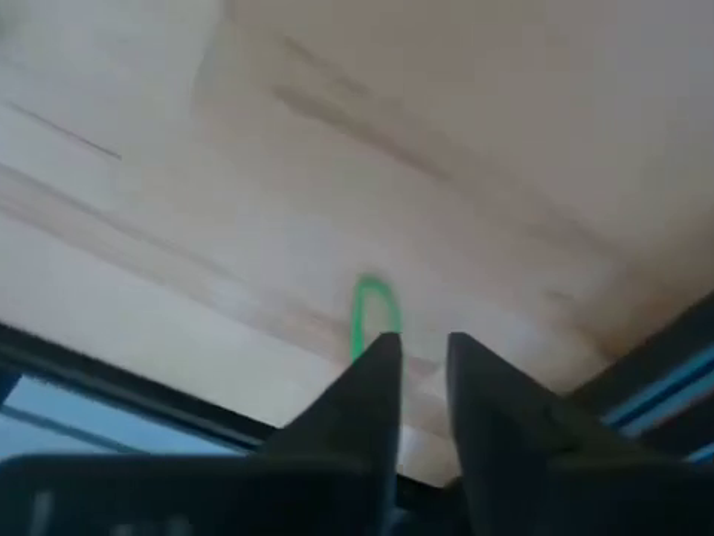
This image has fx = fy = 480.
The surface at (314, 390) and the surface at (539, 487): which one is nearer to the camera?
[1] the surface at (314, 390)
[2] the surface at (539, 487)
[2]
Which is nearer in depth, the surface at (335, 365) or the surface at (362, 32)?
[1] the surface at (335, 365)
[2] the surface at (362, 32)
[2]
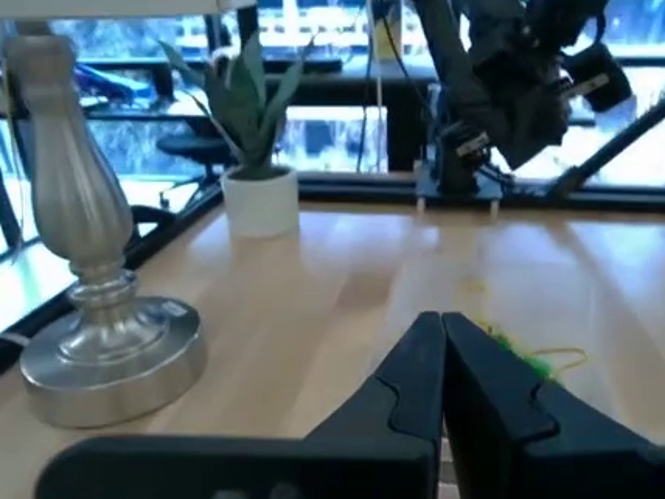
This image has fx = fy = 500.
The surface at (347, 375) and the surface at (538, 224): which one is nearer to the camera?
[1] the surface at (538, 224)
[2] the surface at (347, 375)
[2]
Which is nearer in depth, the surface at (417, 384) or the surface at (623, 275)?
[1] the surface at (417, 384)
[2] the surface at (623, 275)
[1]
